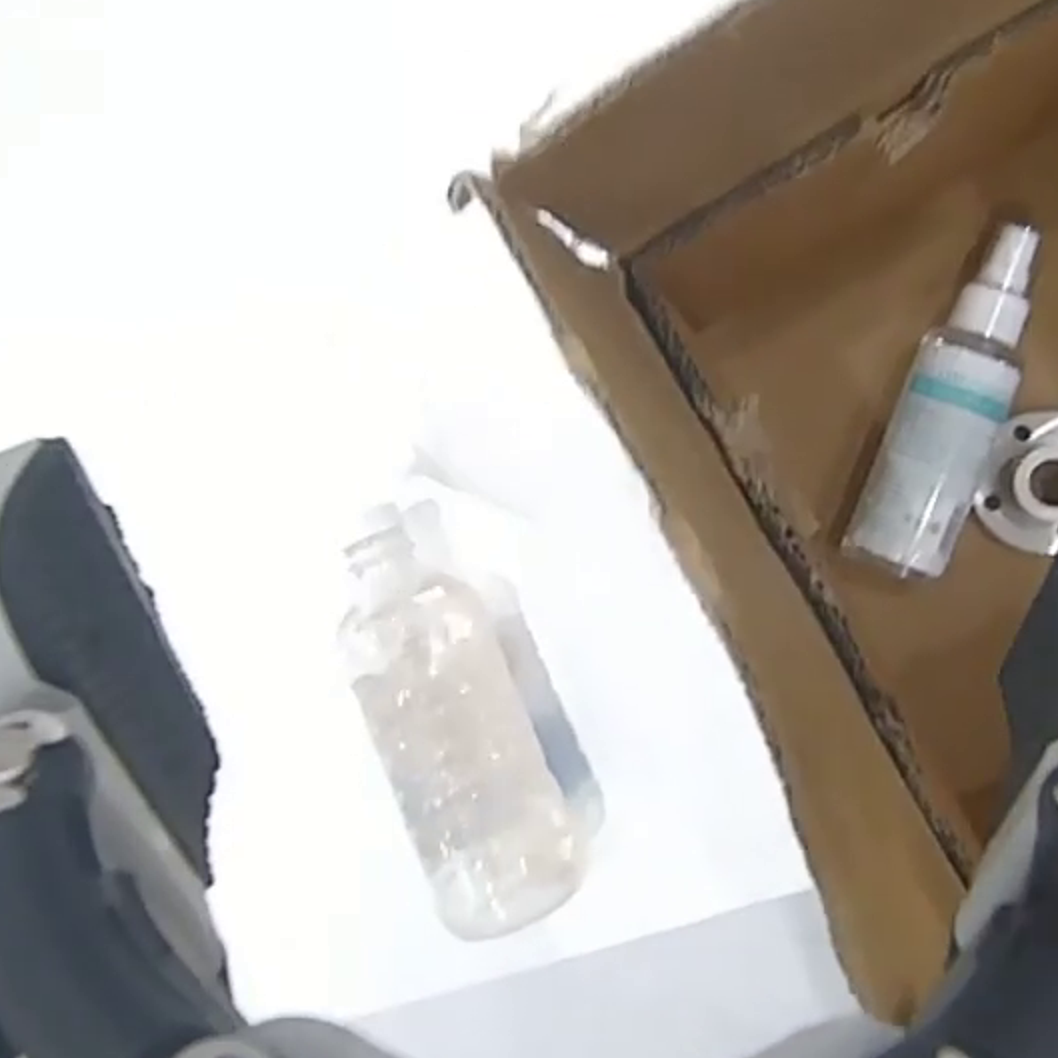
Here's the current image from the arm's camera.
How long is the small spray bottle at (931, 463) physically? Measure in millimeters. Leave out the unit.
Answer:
141
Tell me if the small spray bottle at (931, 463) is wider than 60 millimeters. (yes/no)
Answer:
no
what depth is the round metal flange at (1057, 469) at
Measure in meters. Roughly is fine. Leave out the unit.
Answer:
0.37
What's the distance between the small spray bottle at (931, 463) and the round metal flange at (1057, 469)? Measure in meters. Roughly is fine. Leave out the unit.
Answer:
0.05
